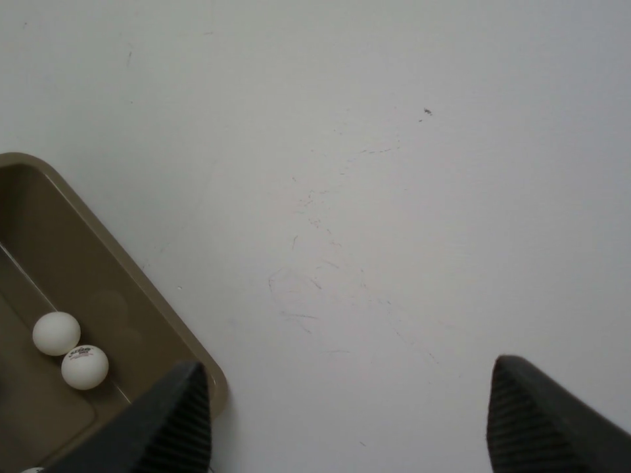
Camera-to-spot at pixel (x=549, y=361) range (metres)? Answer in a sentence.
I'd estimate 0.433 meters.

Depth to the spot at pixel (x=466, y=174), please. (in metres) Tell me briefly.
Around 0.421 meters.

Estimate how far the spot at pixel (x=267, y=119) lies from the spot at pixel (x=394, y=341) in the physical scene. (in metres) Answer in a sentence.
I'd say 0.207 meters.

Range to the spot at pixel (x=394, y=341) (metres)? Tell me briefly.
0.485 meters, roughly.

What's the distance to the spot at pixel (x=250, y=133) from the camera position (metres)? Answer in a sentence.
I'd say 0.487 meters.

How distant is the spot at pixel (x=549, y=361) from the spot at pixel (x=250, y=133) (metres)? Answer in a sentence.
My estimate is 0.290 meters.

